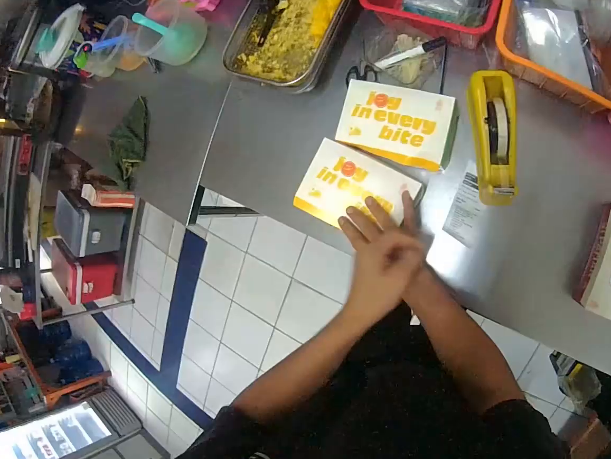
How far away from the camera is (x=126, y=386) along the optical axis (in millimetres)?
2374

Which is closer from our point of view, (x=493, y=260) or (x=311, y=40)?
(x=493, y=260)

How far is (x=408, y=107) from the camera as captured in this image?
44.5 cm

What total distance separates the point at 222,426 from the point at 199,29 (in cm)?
83.5

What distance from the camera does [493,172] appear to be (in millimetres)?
406

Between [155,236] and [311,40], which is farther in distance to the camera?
[155,236]

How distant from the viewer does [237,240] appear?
1699 mm

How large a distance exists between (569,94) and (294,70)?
49.2 cm

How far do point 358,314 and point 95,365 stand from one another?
11.310ft

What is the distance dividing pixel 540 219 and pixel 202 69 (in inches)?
33.36

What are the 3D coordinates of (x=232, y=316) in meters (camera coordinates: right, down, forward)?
(-0.406, 0.481, 1.746)

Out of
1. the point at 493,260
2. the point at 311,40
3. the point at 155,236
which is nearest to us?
the point at 493,260

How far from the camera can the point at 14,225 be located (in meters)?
1.283

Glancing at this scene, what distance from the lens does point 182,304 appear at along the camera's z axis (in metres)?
1.939

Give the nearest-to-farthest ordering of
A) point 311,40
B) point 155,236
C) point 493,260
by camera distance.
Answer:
point 493,260
point 311,40
point 155,236

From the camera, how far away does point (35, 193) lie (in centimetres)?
128.8

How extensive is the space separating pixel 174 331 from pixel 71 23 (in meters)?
1.882

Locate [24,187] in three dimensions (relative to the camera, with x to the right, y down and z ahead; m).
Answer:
(-1.531, -0.240, 1.267)

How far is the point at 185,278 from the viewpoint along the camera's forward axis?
1.886 m

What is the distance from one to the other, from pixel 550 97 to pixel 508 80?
0.110m

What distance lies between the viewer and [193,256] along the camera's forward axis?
184.8 centimetres

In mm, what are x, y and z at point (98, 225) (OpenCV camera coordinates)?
(-1350, -30, 1815)
